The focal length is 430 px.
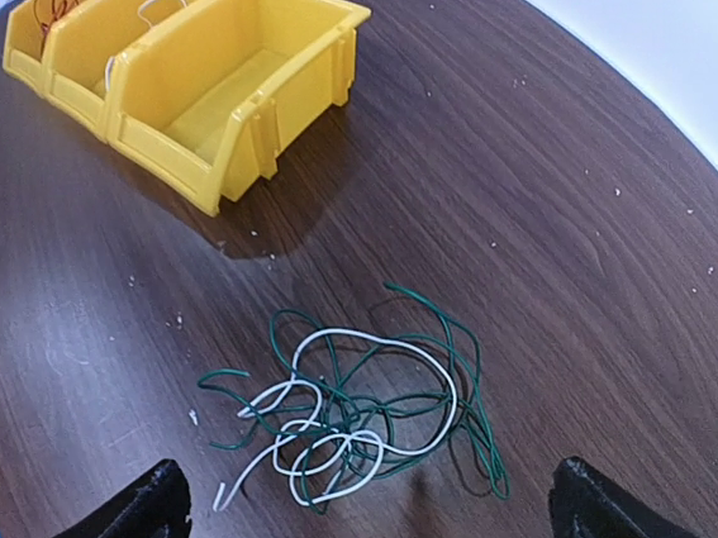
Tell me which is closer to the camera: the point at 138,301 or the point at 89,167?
the point at 138,301

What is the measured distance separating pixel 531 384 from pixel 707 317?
18.0 centimetres

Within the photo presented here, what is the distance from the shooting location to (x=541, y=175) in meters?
0.314

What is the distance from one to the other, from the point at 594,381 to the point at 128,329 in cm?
30.5

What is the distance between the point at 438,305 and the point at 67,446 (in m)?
0.256

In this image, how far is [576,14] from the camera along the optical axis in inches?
16.46

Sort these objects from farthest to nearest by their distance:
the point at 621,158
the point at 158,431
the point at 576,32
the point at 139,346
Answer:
the point at 576,32 > the point at 621,158 > the point at 139,346 > the point at 158,431

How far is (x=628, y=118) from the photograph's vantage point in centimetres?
35.6

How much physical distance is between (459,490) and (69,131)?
1.380ft

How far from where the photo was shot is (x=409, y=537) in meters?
0.207

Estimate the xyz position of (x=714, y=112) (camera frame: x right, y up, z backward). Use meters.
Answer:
(0.386, 0.169, -0.332)

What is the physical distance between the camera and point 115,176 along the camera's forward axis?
0.297 meters

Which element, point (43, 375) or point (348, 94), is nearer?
point (43, 375)

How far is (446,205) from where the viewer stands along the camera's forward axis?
29.7 centimetres

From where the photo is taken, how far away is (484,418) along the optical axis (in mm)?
236

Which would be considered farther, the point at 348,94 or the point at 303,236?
the point at 348,94

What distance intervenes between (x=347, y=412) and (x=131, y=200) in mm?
217

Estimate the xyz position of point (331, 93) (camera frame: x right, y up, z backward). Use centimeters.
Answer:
(-2.2, 13.6, -31.4)

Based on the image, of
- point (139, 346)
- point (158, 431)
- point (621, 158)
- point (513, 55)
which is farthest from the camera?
point (513, 55)

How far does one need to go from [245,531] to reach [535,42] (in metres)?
0.504

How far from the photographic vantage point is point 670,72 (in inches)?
14.02

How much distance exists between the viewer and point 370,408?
23.7 cm

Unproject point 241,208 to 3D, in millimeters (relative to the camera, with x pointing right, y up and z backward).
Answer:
(-82, 42, -288)
